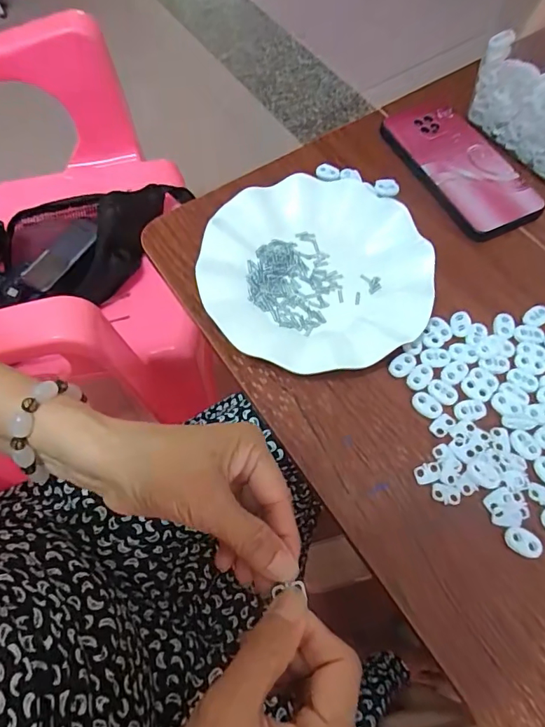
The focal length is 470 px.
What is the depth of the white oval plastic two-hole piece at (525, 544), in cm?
30.3
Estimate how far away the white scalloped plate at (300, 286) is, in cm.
38.3
